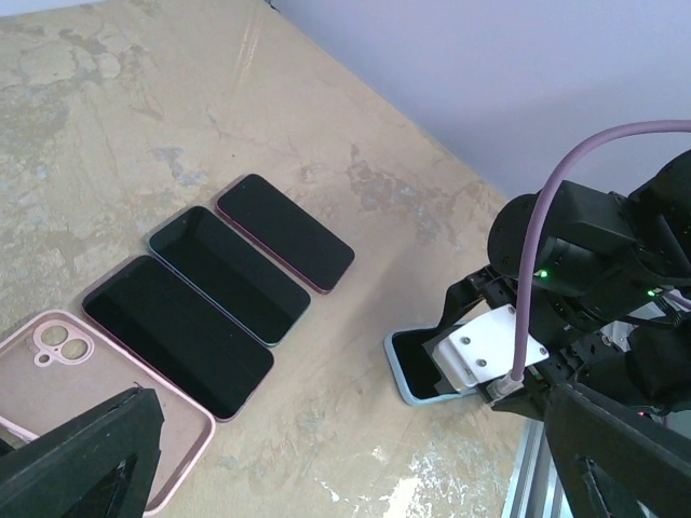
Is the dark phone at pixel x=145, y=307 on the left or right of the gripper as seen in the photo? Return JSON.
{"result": "left"}
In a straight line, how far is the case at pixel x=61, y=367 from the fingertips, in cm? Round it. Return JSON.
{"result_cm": 28}
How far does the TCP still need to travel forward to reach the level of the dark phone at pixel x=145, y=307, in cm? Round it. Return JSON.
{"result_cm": 21}
